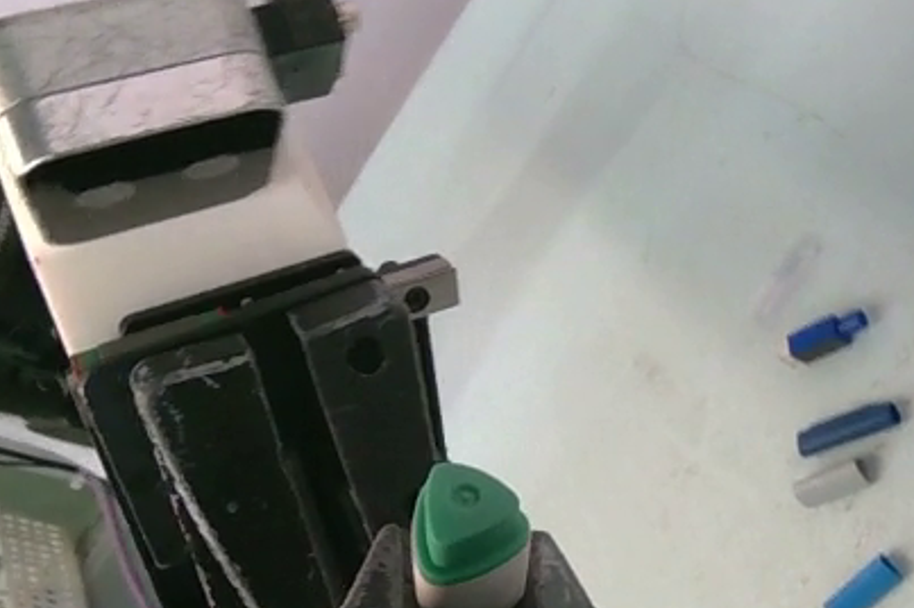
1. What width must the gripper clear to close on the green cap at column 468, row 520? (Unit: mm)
13 millimetres or so.
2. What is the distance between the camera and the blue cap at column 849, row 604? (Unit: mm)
It's roughly 377 millimetres from the lens.
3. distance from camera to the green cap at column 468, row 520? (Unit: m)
That's 0.112 metres.
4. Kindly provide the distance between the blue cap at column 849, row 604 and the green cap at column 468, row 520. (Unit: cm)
Best guess: 30.7 centimetres.
